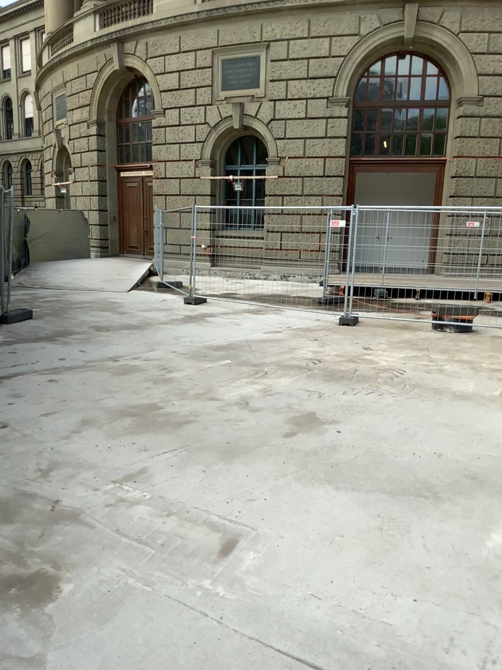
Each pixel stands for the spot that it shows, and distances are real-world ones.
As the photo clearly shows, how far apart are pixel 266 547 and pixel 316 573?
28 centimetres

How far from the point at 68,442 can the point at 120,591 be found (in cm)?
171

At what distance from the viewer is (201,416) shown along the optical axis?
4.35 meters

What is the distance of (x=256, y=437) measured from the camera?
3949mm

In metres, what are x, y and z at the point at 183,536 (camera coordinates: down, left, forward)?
(0.95, 0.32, 2.60)

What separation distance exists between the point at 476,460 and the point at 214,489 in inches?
70.9

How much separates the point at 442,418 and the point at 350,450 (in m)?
1.14

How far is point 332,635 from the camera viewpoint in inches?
78.8

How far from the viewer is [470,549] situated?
2613 millimetres

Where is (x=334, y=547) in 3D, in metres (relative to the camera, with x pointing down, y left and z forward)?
(0.99, -0.38, 2.57)

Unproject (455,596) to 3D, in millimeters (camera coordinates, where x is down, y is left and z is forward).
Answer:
(1073, -826, 2260)

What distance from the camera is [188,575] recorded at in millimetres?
2297

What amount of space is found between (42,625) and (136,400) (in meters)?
2.72

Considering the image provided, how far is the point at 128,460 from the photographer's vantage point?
3.45m

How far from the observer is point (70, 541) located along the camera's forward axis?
2.53 metres

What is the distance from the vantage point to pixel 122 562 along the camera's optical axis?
2.38 meters

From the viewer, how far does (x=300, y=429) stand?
4145 mm
